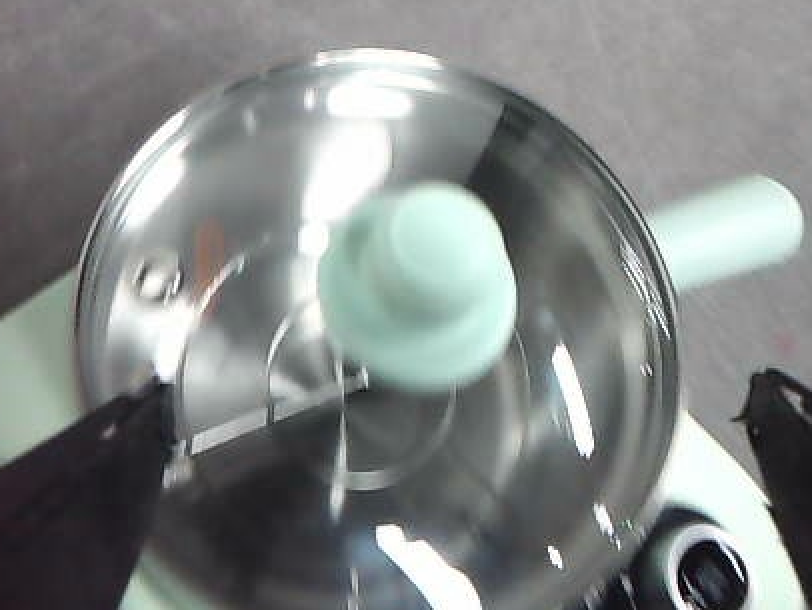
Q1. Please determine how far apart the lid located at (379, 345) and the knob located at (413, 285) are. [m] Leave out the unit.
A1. 0.020

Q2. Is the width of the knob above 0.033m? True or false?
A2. True

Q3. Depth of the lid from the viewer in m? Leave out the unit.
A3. 0.209

